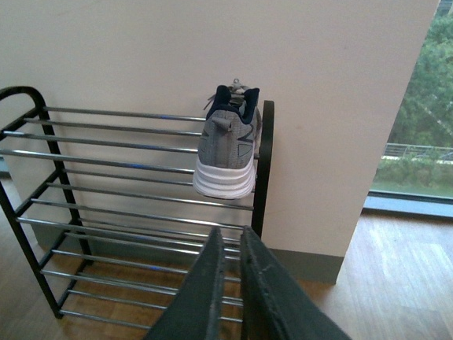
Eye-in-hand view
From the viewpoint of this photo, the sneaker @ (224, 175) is 37.1 centimeters away.
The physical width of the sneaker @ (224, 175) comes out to 7.0 centimeters.
